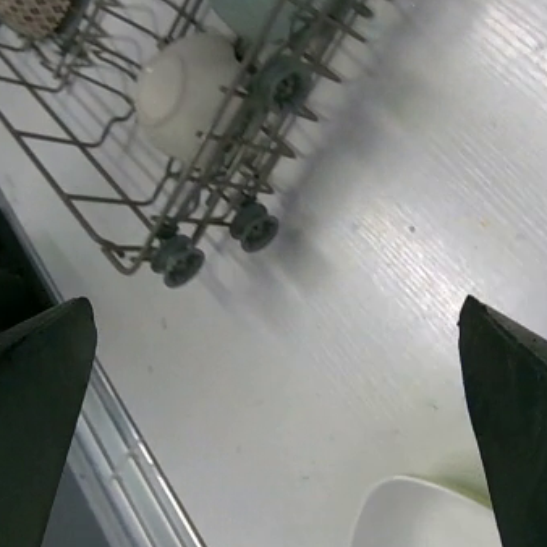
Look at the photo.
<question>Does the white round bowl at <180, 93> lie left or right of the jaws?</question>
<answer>Left for the white round bowl at <180, 93>.</answer>
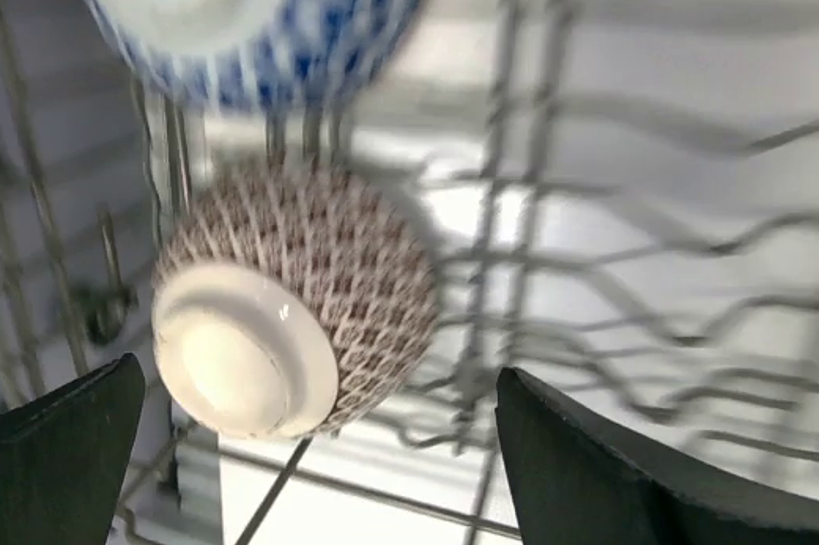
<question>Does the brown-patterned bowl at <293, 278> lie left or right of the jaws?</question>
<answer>Left for the brown-patterned bowl at <293, 278>.</answer>
